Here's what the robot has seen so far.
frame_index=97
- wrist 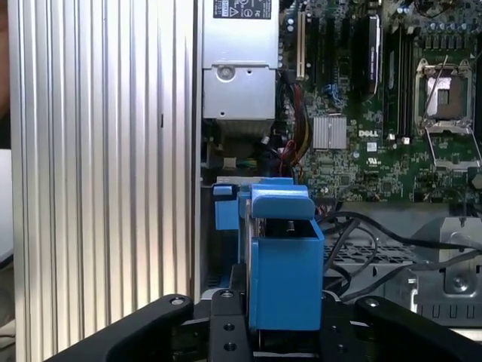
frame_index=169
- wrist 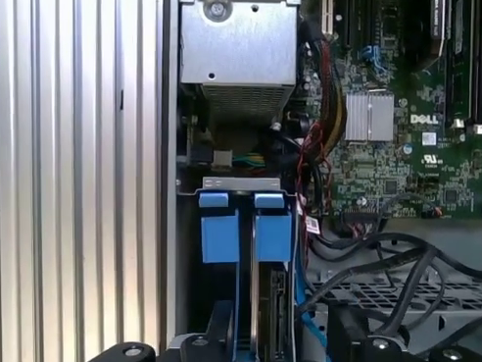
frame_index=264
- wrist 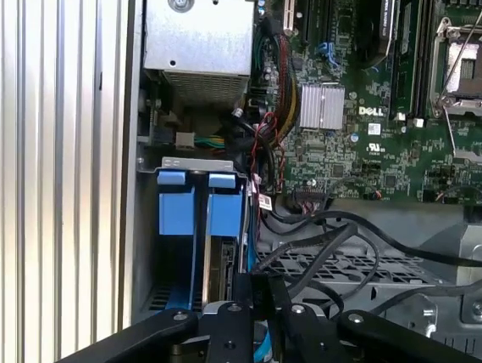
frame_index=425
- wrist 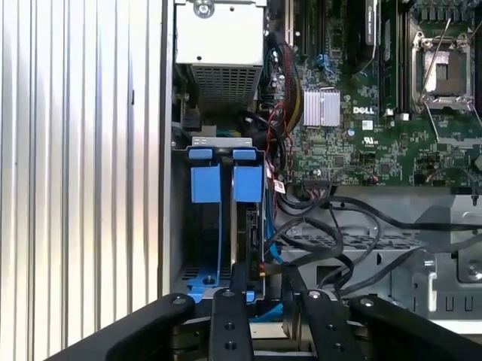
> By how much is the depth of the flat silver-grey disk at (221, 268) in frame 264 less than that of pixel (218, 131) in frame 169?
13.1 centimeters.
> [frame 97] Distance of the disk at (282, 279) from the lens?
9.2 centimeters.
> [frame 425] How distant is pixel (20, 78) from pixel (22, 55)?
2.7 centimeters.
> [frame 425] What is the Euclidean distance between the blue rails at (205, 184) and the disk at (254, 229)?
5.0 centimeters.
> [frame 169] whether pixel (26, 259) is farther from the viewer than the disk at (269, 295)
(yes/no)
Yes.
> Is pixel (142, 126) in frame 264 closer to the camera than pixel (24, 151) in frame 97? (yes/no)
Yes.
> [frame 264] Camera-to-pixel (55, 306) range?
34.5 centimeters.
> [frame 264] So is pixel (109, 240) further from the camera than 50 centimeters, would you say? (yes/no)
No.
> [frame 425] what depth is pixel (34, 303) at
34.4 centimeters.
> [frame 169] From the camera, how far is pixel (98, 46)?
36.9 centimeters.
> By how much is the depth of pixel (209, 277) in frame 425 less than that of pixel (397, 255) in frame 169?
11.0 centimeters.
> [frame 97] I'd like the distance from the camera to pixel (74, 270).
41.3 centimeters.
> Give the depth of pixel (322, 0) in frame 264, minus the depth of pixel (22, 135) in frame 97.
-7.2 centimeters.
